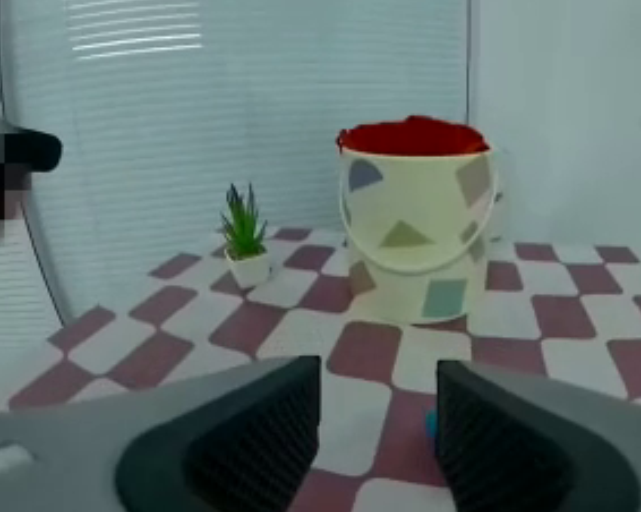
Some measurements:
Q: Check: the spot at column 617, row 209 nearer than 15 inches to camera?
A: no
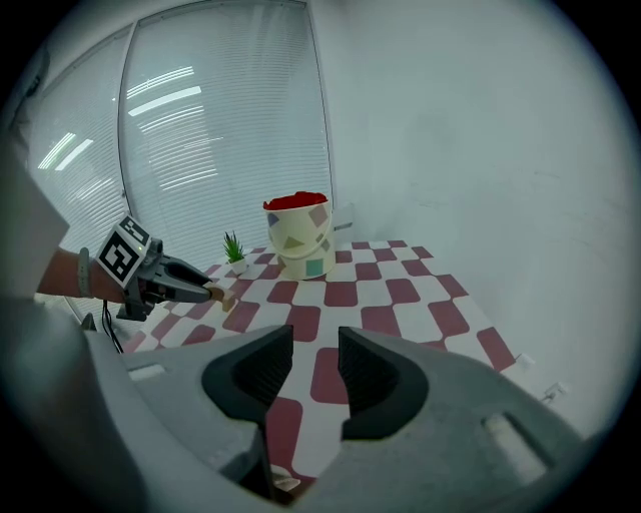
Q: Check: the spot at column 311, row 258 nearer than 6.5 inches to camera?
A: no
